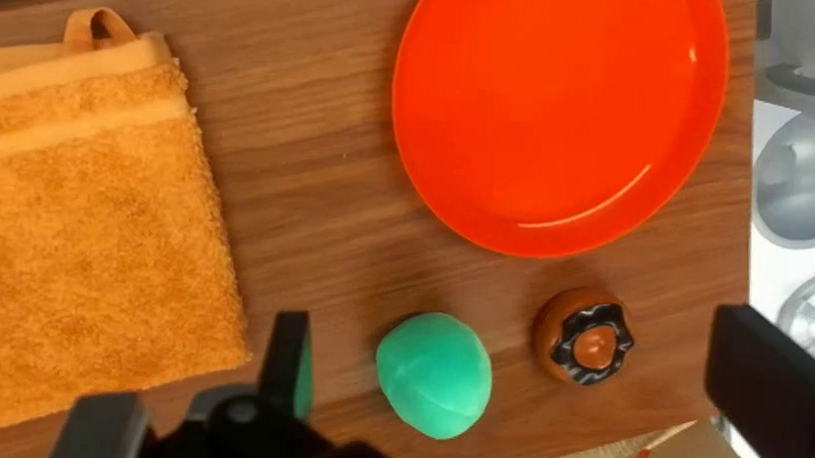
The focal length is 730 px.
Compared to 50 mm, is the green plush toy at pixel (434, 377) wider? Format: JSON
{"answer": true}
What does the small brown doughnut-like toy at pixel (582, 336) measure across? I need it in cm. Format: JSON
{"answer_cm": 6.0}
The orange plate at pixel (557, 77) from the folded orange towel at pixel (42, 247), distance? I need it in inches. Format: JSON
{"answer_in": 11.1}
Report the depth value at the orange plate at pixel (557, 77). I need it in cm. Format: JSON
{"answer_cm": 40.0}
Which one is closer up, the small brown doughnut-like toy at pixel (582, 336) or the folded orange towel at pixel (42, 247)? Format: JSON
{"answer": "folded orange towel"}
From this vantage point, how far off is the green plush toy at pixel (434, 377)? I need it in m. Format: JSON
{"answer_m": 0.393}
